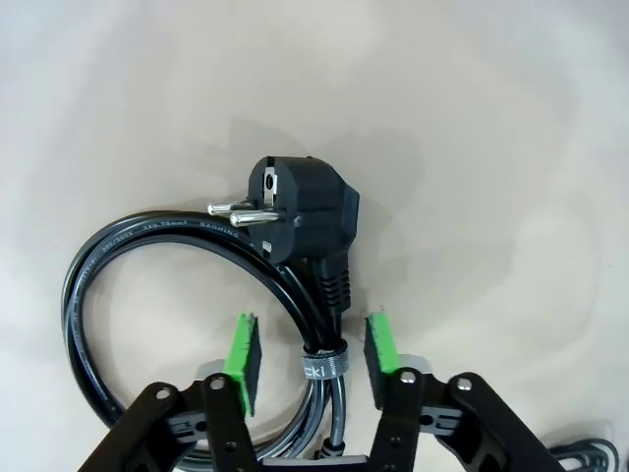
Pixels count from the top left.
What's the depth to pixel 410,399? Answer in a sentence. Pixel 410,399 sits about 9.1 centimeters away.
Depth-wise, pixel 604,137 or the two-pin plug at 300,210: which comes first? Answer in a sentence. I'd say the two-pin plug at 300,210.
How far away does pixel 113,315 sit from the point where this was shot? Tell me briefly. Around 15.8 centimeters.
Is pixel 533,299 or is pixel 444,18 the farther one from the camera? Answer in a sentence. The farther one is pixel 533,299.
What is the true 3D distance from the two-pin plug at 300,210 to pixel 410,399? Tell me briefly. Around 6.6 centimeters, point to point.
